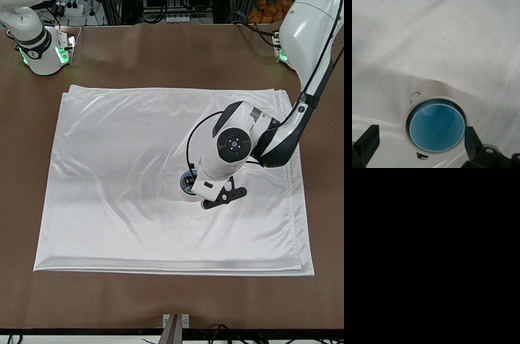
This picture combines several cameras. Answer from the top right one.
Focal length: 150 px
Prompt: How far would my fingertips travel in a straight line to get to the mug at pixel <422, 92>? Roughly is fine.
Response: 3 inches

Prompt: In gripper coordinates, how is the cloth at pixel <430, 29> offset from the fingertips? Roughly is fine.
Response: Right by 0 inches, up by 5 inches and forward by 4 inches

